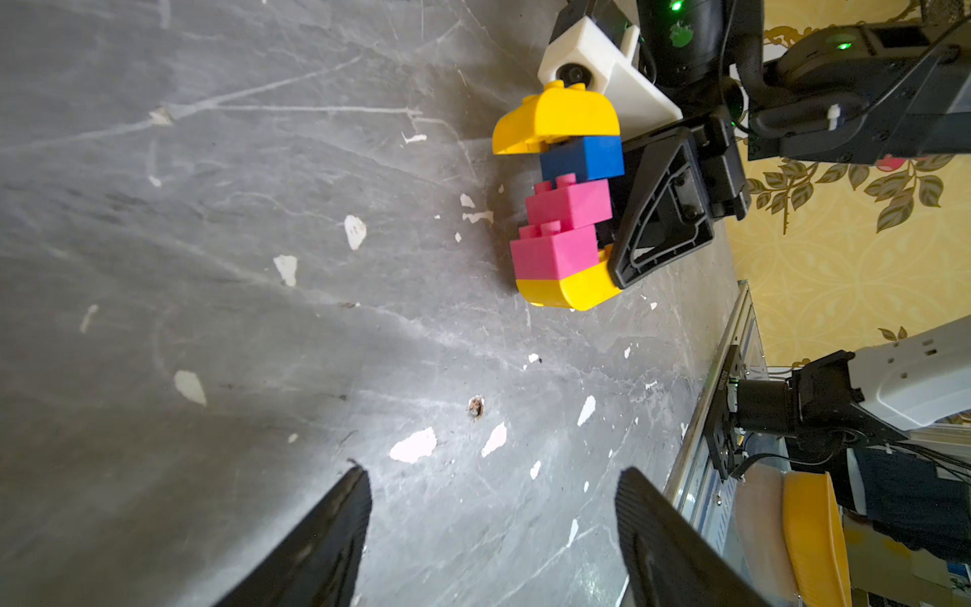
How much should the hand move in the plane normal to the approach direction to point right at the blue brick at pixel [591, 157]? Report lengths in cm. -> Right by 4.8 cm; up by 7.0 cm
The pink brick at pixel [547, 258] within 8 cm of the fingers' ends? (Y/N) -> N
how much further forward from the fingertips to the blue brick at pixel [591, 157]
Report lengths in cm. -> About 10.5 cm
